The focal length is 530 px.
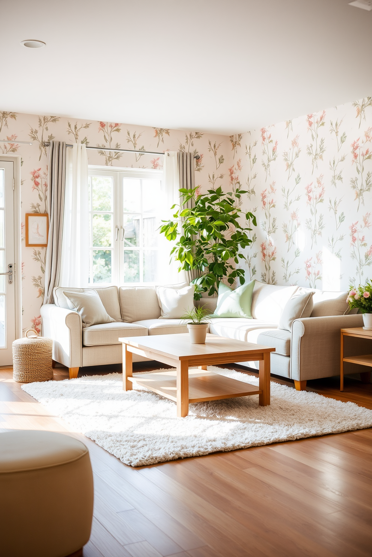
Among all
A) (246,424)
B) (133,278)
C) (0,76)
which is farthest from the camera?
(133,278)

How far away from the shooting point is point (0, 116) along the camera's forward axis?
550 centimetres

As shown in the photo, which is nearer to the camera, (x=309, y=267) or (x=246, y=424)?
(x=246, y=424)

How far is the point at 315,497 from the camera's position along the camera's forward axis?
244cm

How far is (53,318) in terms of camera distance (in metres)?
5.28

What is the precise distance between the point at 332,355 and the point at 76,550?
3164mm

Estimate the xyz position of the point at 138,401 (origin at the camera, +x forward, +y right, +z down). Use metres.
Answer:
(4.08, -0.36, 0.95)

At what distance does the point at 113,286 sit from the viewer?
5.91 m

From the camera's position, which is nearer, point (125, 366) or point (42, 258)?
point (125, 366)

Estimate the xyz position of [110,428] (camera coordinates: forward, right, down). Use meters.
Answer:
(3.41, -0.49, 0.96)

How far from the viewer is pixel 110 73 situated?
166 inches

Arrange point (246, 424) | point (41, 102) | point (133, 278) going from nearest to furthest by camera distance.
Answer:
1. point (246, 424)
2. point (41, 102)
3. point (133, 278)

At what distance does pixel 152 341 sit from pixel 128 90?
225 cm

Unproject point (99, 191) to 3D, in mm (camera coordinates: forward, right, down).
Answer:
(6121, -998, -1011)

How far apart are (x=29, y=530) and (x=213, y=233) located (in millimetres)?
4420

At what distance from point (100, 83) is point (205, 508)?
11.6 ft

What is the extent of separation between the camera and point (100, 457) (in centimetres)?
293

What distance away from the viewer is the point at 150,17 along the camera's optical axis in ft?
10.5

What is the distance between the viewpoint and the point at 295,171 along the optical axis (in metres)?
5.82

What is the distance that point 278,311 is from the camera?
5.49 meters

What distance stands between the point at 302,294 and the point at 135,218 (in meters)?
2.36

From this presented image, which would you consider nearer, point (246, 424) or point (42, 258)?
point (246, 424)

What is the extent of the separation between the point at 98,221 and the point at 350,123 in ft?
9.56
